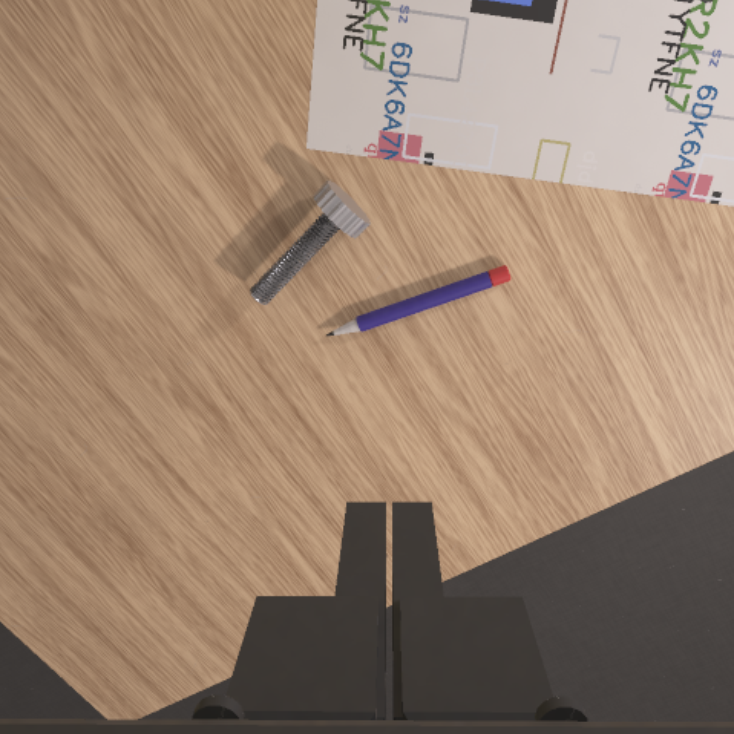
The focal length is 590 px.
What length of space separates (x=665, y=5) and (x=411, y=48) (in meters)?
0.151

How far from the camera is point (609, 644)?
1.352 meters

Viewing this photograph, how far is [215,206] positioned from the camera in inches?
15.62

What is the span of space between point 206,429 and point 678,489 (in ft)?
3.463

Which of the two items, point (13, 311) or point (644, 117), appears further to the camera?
point (13, 311)

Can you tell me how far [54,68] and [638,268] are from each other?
0.401 m

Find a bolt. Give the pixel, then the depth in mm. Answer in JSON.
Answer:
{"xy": [313, 239], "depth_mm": 375}

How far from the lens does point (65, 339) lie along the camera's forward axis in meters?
0.443

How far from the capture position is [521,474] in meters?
0.467

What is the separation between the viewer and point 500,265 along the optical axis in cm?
40.2

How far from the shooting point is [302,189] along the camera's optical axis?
1.276 ft

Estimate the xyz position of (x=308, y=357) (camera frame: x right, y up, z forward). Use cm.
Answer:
(-4.3, 0.7, 43.7)

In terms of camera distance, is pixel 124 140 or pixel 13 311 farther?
pixel 13 311

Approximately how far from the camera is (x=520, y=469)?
46.5 centimetres

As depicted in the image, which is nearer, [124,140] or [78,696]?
[124,140]

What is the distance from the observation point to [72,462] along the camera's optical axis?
0.486 metres

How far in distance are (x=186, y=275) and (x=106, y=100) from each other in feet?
0.392

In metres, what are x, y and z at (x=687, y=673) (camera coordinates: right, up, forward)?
(0.747, -0.713, 1.375)

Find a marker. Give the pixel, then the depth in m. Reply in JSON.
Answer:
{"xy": [426, 301], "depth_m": 0.403}
